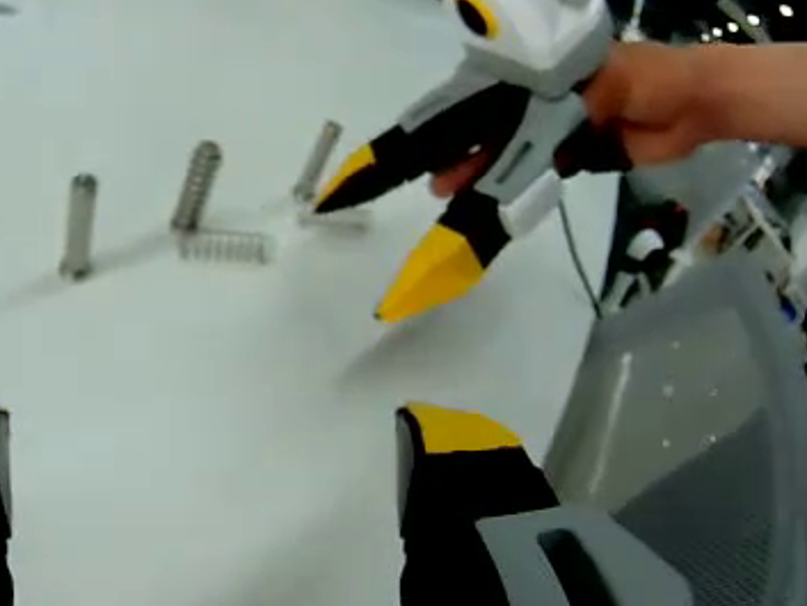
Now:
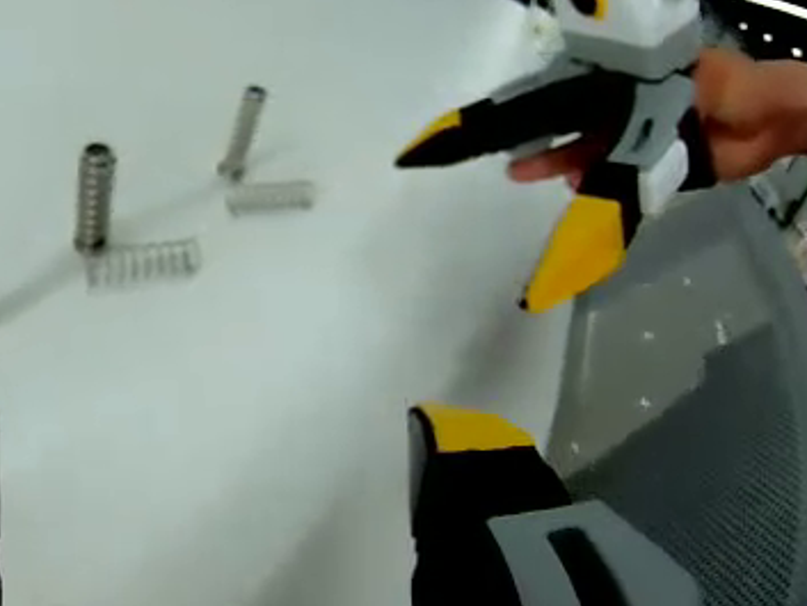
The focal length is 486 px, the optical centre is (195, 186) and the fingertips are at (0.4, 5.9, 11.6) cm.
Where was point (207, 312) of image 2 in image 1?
[274, 293]
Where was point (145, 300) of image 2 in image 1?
[223, 279]
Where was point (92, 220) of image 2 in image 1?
[192, 204]
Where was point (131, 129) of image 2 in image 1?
[223, 142]
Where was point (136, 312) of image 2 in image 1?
[216, 283]
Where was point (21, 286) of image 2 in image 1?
[121, 249]
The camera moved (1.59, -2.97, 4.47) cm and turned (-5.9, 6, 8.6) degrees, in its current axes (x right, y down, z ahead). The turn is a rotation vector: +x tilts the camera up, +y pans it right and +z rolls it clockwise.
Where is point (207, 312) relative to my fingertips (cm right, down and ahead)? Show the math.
Match in image 1: (274, 293)
Lens distortion: small
With the camera's turn undone = (274, 293) rotated by (5.9, -6, -8.6) degrees = (233, 232)
Parallax in y = 232 - 312 = -80 px
Pixels from centre = 232 - 186 = 46 px
Depth = (focal length * move down - pixels from centre * move ahead) / parallax = (486 * (-2.97) - 46 * 4.47) / (-80) = (-1443.42 - 205.62) / (-80) = -1649.04 / (-80) = 20.6 cm
Right of the camera = (x - centre x) * depth / focal length = (207 - 195) * 20.6 / 486 = 0.5 cm
Down from the camera = (y - centre y) * depth / focal length = (312 - 186) * 20.6 / 486 = 5.3 cm
Offset = (right, down, depth) - fingertips = (0.5, 5.3, 20.6) - (0.4, 5.9, 11.6) = (0.1, -0.6, 9.0) cm
Between the fingers? no
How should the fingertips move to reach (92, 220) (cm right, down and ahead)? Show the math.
Match in image 1: (192, 204)
Lens distortion: small
With the camera's turn undone = (192, 204) rotated by (5.9, -6, -8.6) degrees = (140, 158)
Parallax in y = 158 - 220 = -62 px
Pixels from centre = 158 - 186 = -28 px
Depth = (focal length * move down - pixels from centre * move ahead) / parallax = (486 * (-2.97) - (-28) * 4.47) / (-62) = (-1443.42 - (-125.16)) / (-62) = -1318.26 / (-62) = 21.3 cm
Right of the camera = (x - centre x) * depth / focal length = (92 - 195) * 21.3 / 486 = -4.5 cm
Down from the camera = (y - centre y) * depth / focal length = (220 - 186) * 21.3 / 486 = 1.5 cm
Offset = (right, down, depth) - fingertips = (-4.5, 1.5, 21.3) - (0.4, 5.9, 11.6) = (-4.9, -4.4, 9.7) cm
Between the fingers? no
